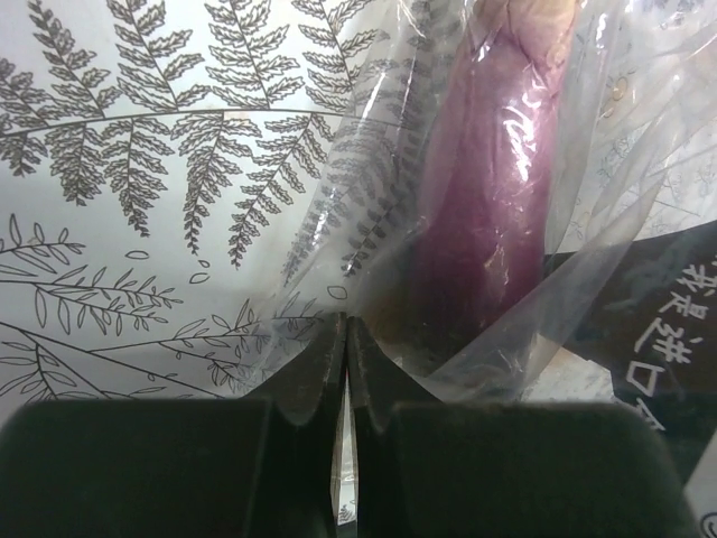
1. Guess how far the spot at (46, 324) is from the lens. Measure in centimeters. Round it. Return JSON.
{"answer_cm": 10}
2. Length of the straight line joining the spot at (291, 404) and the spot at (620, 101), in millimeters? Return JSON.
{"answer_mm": 192}
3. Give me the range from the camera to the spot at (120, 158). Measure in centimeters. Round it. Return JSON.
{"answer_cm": 9}
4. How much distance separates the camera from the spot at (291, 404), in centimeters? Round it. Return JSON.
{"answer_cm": 8}
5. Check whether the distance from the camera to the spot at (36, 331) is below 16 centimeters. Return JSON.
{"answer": true}
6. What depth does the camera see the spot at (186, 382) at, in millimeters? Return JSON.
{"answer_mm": 130}
